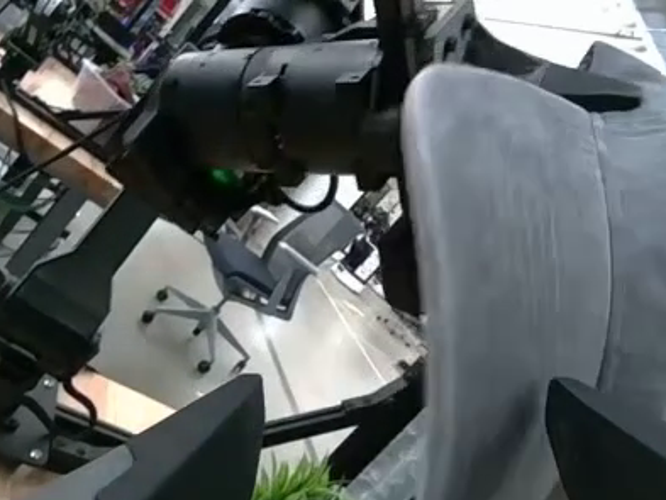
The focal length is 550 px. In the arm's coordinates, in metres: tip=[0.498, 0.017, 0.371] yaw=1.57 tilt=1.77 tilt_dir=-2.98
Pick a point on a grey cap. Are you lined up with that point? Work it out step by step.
Grey cap: pixel (532, 239)
Spot straight below the gripper: (417, 405)
Error right in the picture ≈ -0.002 m
Error up in the picture ≈ 0.006 m
Picture right, in the arm's axes = (cos(yaw), sin(yaw)) = (cos(1.57), sin(1.57)) = (0.001, 1.000)
Picture up, in the arm's axes = (-sin(yaw), cos(yaw)) = (-1.000, 0.001)
Move = error right · picture right + error up · picture up = -0.002 · (0.001, 1.000) + 0.006 · (-1.000, 0.001) = (-0.006, -0.002) m
Goal = tip + move = (0.498, 0.017) + (-0.006, -0.002) = (0.492, 0.015) m
Distance to move = √((-0.006)² + (-0.002)²) = 0.006 m
Lined up (within 0.02 m)? 0.006 < 0.02, so yes
